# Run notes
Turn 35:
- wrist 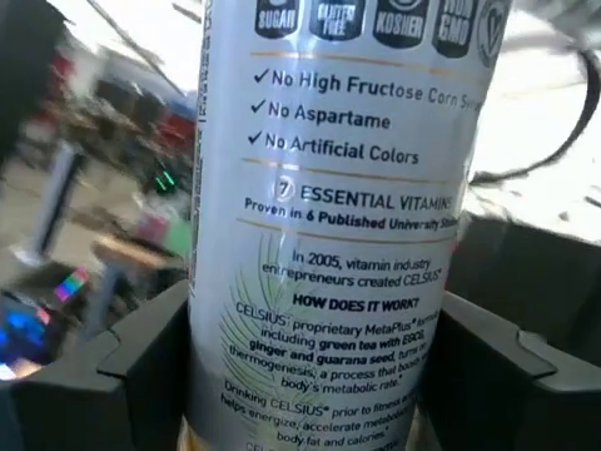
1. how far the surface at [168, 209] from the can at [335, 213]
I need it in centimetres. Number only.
198
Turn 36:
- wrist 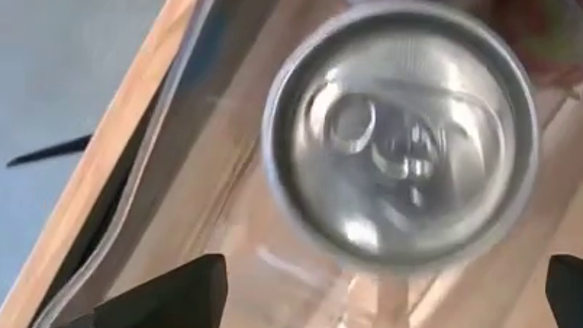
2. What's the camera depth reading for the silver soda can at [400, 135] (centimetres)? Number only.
9
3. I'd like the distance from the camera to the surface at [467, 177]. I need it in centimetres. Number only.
9
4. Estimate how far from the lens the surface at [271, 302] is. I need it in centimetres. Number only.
23
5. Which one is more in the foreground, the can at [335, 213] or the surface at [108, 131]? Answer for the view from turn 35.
can at [335, 213]
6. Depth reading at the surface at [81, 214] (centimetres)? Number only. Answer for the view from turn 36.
24
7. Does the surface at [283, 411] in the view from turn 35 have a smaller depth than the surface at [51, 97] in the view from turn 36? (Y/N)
Y
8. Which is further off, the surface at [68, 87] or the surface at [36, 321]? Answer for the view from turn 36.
surface at [68, 87]
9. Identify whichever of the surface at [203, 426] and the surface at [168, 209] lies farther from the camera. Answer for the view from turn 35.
surface at [168, 209]
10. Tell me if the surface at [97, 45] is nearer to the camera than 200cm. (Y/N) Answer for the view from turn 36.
Y
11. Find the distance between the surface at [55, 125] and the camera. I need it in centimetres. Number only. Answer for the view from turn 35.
439
